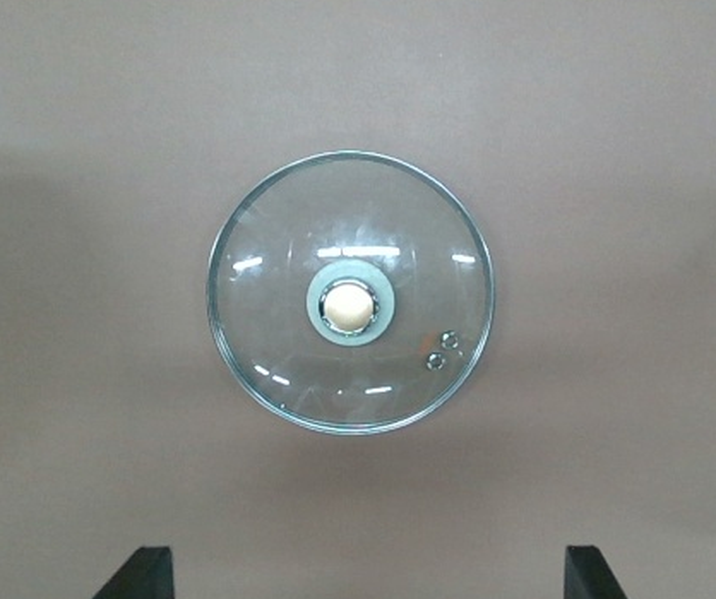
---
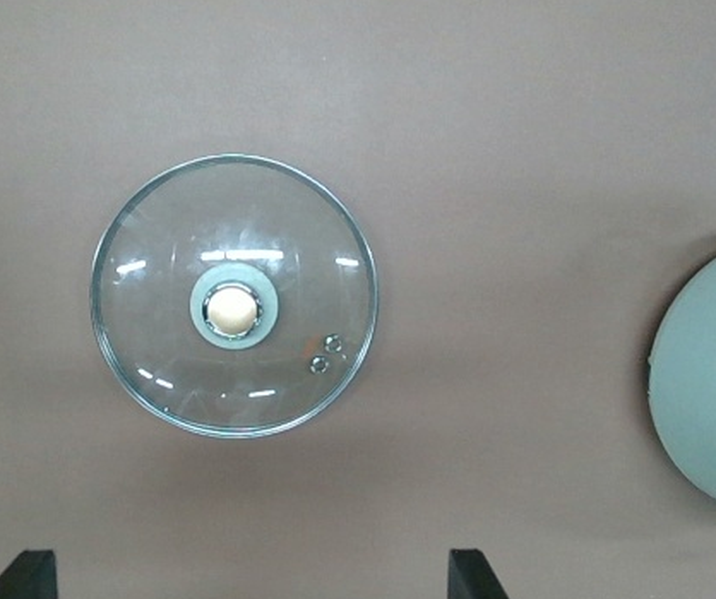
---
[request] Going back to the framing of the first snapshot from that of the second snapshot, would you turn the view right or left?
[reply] left
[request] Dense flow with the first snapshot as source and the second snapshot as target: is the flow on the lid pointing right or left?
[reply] left
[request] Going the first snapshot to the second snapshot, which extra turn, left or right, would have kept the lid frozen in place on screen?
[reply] left
